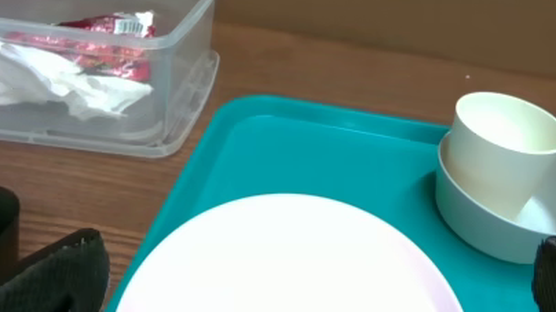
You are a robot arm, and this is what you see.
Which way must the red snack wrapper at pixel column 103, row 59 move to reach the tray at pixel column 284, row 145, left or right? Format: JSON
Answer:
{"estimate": "right"}
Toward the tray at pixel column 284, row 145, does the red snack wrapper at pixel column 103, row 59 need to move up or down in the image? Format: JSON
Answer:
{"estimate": "down"}
